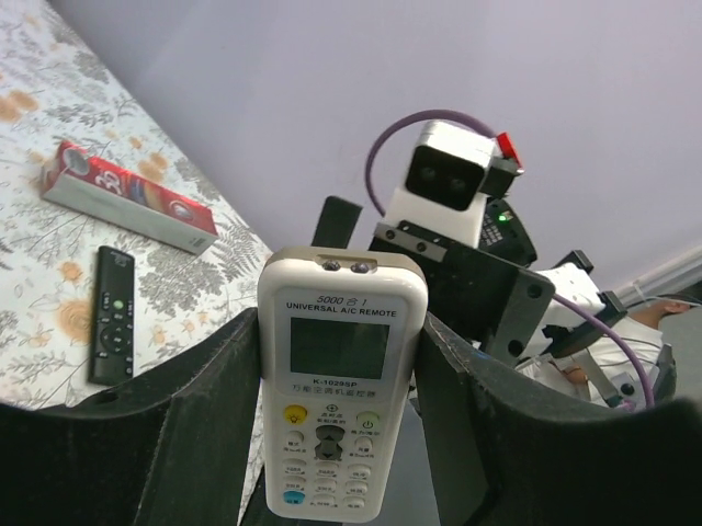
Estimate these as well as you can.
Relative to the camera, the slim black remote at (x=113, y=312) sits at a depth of 408 millimetres.
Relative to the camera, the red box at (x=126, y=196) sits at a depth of 477 millimetres.
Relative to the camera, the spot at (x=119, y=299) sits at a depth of 421 millimetres.
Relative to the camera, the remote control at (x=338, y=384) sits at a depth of 139 millimetres.
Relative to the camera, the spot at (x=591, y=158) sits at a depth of 664 millimetres.
